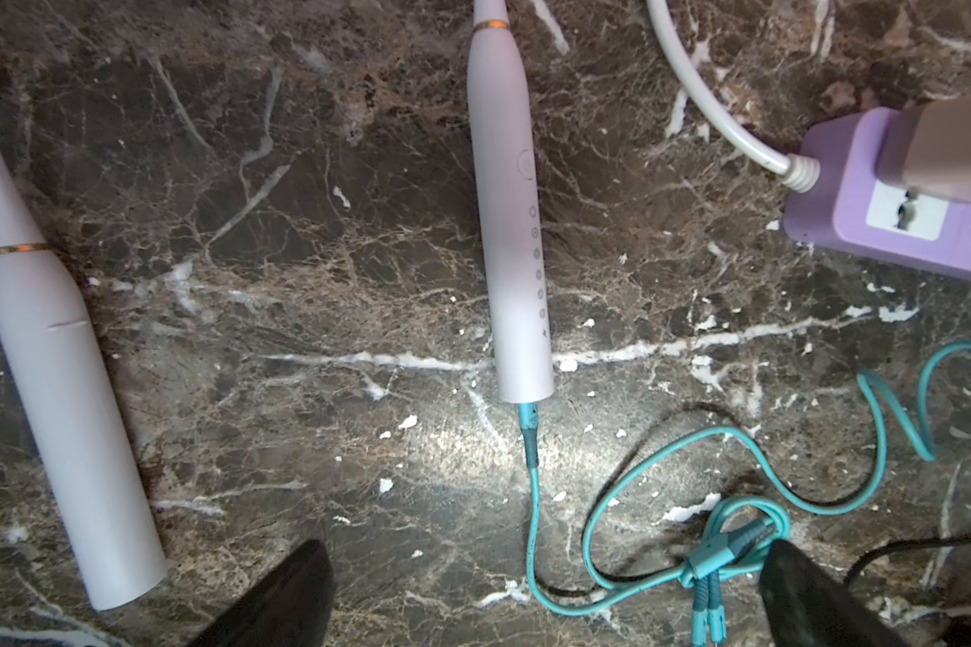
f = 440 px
Quick one, camera's view: which side of the beige adapter is farther from the gripper, left or right? Right
After the wrist spins the camera 180 degrees about its viewing axis, where does the beige adapter appear, right or left? Left
